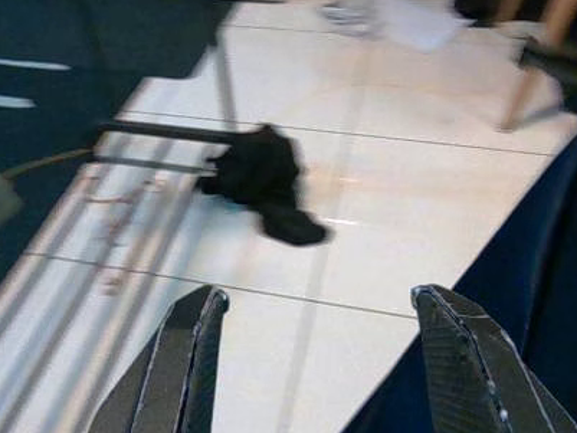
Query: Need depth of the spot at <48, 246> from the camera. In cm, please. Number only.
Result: 124.4
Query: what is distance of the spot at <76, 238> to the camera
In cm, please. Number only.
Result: 126.0
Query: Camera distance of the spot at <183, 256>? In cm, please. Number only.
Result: 125.0
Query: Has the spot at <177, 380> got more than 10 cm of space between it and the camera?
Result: no
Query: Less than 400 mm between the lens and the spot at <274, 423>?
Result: no
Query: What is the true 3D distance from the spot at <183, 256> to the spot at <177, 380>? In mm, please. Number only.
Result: 1191
